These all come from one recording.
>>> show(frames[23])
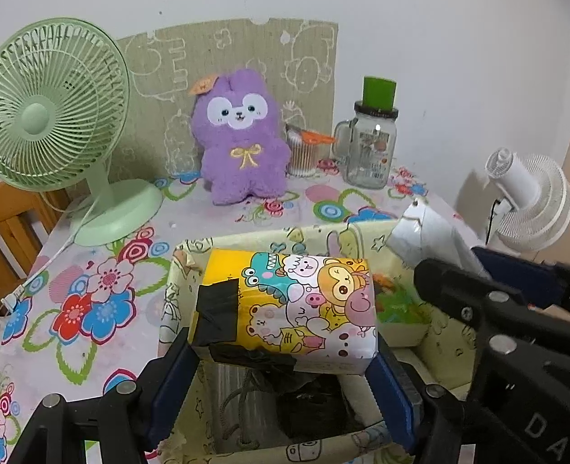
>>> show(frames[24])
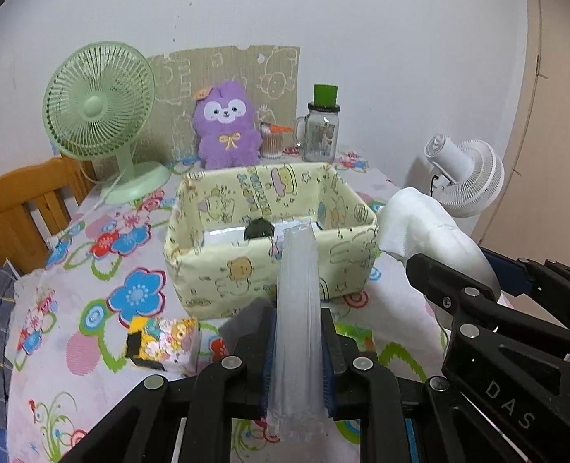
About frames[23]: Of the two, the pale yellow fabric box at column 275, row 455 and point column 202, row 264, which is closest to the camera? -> The pale yellow fabric box at column 275, row 455.
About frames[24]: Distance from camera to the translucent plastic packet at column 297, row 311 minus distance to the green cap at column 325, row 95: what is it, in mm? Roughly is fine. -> -394mm.
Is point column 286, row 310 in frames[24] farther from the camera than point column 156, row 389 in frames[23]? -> Yes.
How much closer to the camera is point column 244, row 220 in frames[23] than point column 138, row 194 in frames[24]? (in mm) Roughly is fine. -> 66mm.
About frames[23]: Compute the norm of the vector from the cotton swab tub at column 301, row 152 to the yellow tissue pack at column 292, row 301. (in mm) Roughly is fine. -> 387mm.
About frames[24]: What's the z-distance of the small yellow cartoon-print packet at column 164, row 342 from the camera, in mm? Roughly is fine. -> 202mm.
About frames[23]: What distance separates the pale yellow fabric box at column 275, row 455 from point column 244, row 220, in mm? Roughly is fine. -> 321mm.
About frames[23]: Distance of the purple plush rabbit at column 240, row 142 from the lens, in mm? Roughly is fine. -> 381mm.
